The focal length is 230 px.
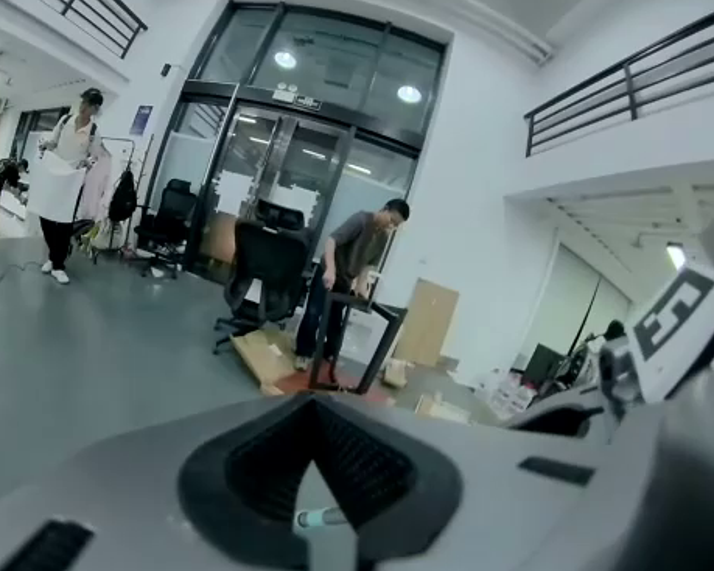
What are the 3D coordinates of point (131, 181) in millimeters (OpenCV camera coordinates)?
(-2424, -1154, 1716)

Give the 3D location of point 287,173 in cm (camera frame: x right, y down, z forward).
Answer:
(-83.5, -139.5, 262.9)

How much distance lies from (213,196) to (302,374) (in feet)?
8.040

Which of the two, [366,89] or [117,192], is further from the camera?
[366,89]

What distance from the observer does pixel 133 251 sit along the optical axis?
215.0 centimetres

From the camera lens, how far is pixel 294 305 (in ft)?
5.676

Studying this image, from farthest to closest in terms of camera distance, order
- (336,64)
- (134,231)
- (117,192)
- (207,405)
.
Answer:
(336,64)
(134,231)
(117,192)
(207,405)

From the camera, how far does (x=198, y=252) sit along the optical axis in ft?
8.614

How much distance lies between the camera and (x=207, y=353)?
141.6 cm

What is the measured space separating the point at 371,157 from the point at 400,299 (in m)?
1.784

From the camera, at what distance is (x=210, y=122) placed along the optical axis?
2320 mm

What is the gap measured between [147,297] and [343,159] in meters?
2.641

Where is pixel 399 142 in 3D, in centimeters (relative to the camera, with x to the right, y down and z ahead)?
(56.3, -175.2, 264.0)

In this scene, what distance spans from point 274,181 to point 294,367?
221.1 cm

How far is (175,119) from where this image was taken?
7.040ft

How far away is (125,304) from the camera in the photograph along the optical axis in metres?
1.391

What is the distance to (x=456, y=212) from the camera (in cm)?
264.1

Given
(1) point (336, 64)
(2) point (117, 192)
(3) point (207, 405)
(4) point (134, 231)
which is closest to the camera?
(3) point (207, 405)

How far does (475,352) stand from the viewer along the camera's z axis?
9.628 ft

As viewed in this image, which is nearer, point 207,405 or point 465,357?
point 207,405

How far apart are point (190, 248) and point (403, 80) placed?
3.617 m

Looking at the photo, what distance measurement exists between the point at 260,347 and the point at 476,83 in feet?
12.891

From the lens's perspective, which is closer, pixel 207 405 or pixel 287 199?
pixel 207 405
